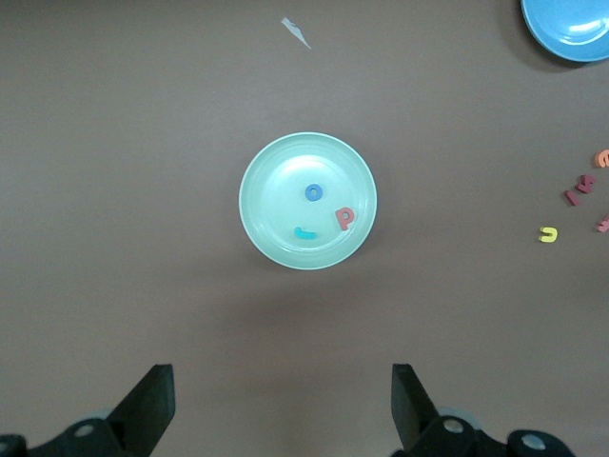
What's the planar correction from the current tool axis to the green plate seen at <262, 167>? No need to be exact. Move 6cm to the left and 12cm up.
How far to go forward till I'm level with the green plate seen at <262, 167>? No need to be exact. 38cm from the fingertips.
